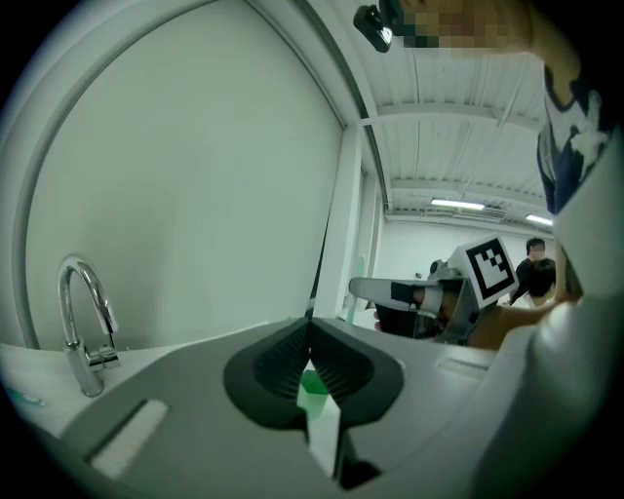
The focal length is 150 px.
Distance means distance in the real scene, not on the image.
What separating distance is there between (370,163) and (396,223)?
2.578 meters

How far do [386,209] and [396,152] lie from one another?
6.931 ft

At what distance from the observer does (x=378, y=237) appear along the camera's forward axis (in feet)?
9.695

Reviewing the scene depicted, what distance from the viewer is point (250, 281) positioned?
65.8cm

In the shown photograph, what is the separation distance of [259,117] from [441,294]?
0.883m

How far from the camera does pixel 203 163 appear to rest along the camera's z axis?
39.6 centimetres

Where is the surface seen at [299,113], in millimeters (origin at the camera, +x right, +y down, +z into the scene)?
(-85, -896, 774)

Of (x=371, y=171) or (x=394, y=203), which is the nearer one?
(x=371, y=171)

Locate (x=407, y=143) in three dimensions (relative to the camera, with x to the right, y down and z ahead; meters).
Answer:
(1.431, -1.585, 1.725)

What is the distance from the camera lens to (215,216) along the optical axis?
478 millimetres

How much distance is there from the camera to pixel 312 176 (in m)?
1.004

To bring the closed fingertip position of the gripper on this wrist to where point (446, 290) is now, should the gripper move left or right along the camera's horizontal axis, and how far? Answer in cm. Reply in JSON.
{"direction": "right", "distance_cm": 13.0}

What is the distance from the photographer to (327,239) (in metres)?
1.303

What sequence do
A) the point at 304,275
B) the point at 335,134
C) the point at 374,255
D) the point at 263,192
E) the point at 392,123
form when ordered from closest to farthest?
the point at 263,192 < the point at 304,275 < the point at 335,134 < the point at 392,123 < the point at 374,255

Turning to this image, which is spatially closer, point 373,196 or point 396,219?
point 373,196

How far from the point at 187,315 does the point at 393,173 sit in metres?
3.442

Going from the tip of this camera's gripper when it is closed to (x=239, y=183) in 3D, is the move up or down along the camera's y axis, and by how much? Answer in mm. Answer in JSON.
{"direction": "up", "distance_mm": 317}

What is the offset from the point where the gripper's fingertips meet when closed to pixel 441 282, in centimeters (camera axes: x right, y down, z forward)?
(12.6, -1.7, 1.3)

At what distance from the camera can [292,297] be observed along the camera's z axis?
98.7cm

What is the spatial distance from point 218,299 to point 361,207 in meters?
2.257

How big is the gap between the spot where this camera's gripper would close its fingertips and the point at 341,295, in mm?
1274

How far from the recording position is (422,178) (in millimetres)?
2403

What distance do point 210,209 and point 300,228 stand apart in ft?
1.935

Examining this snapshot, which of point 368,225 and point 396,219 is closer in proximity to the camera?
point 368,225

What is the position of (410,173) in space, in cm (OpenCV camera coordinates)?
(192.4, -145.2, 238.7)

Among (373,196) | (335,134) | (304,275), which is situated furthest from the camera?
(373,196)

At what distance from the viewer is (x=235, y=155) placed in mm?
495
